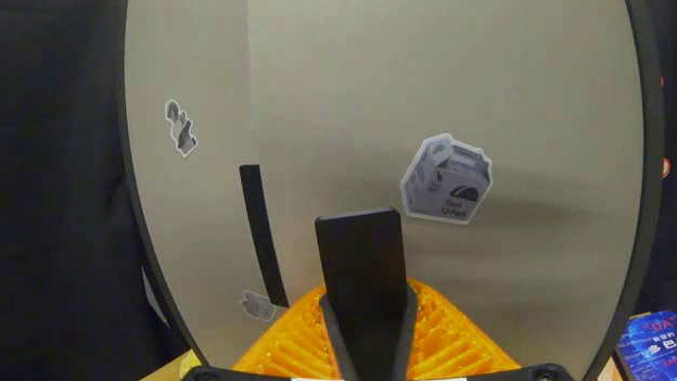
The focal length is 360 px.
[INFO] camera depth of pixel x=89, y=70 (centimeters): 99.5
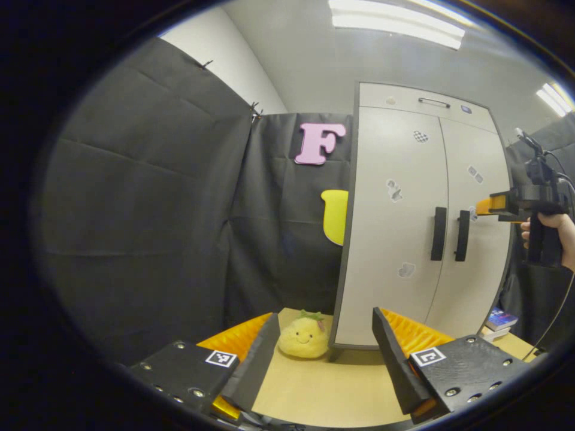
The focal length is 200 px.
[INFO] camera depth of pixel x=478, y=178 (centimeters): 34.6
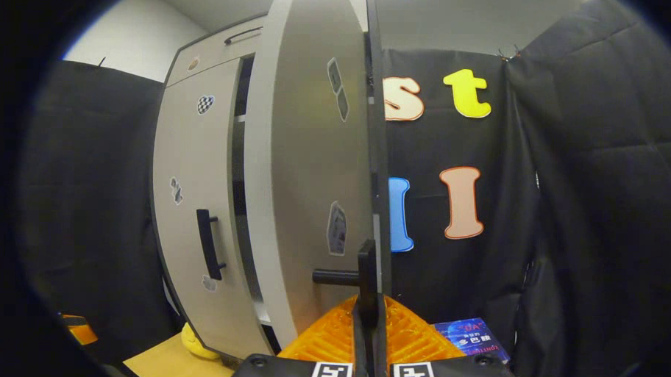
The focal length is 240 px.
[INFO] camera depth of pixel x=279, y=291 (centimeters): 10.6
